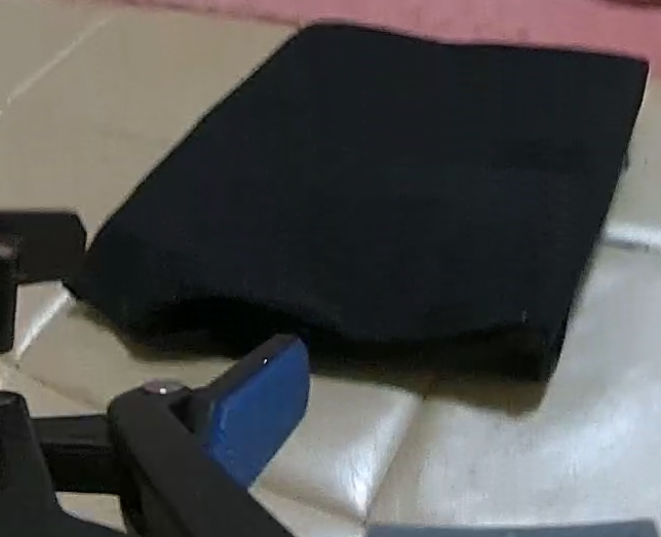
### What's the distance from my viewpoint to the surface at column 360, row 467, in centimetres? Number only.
30.4

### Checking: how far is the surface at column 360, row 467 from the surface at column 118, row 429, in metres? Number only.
0.224

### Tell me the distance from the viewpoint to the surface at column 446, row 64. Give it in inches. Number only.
17.1

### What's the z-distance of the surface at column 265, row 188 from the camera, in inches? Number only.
15.2

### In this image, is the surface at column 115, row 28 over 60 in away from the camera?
Nope

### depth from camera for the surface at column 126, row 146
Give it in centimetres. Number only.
48.7

